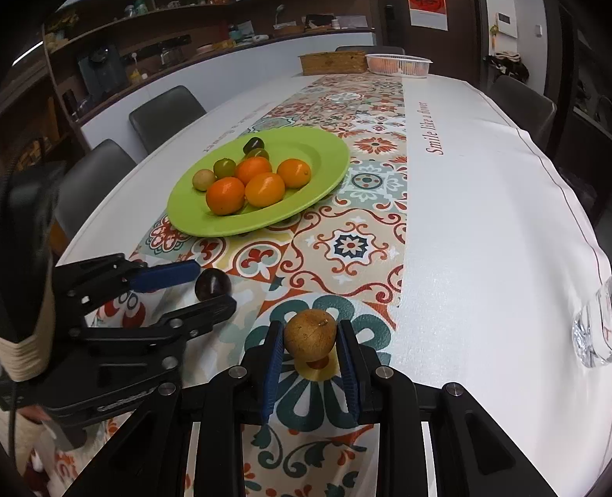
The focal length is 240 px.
Is the separation between the small tan-brown round fruit located at 311,338 and the camera under 0.08 metres? Return a boolean.
False
what is distance of point 184,136 to the camera
Answer in metres.
Around 0.514 metres.
What's the z-distance of point 297,217 from the camera? Answer in metres.
Around 0.221 metres.
Can you estimate how far the small tan-brown round fruit located at 311,338 is from point 184,136? Answer in metres.
Around 0.614 metres.
Point 417,330 or point 389,71, which one's closer?
Point 417,330.
